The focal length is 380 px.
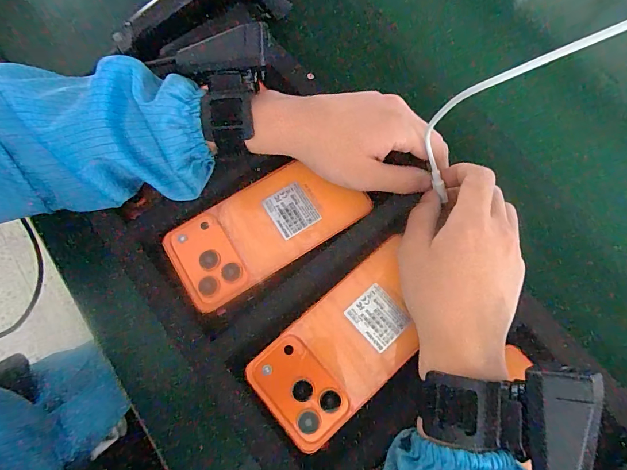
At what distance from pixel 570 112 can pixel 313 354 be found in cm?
59.8

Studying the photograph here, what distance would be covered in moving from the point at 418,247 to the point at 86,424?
0.373 meters

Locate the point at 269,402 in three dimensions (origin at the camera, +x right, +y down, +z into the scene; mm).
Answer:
(-32, 120, 274)

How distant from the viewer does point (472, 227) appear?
0.773 feet

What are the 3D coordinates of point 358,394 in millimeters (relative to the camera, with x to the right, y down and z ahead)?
(32, 114, 273)

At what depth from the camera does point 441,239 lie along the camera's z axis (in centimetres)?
24.3

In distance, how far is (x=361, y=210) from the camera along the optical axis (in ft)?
1.017

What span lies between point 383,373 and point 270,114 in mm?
204

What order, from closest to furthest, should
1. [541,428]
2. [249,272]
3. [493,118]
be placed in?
[541,428]
[249,272]
[493,118]

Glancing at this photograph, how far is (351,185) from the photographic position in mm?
285

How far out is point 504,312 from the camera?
0.781 ft

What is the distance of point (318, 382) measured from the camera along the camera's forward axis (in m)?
0.278

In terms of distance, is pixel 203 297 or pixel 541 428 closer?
pixel 541 428

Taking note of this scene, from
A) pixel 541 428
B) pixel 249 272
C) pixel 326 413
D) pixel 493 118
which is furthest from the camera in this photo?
pixel 493 118

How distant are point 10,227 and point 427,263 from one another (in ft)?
4.055

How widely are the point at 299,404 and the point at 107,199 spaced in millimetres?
210

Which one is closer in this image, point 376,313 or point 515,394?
point 515,394

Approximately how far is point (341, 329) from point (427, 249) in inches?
3.60

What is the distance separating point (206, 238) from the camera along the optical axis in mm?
310

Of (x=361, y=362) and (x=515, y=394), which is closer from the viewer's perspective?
(x=515, y=394)

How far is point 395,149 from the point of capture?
278 millimetres

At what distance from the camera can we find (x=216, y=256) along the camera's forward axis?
0.305 meters

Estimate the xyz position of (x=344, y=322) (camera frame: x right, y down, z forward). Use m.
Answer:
(0.024, 0.066, 0.290)
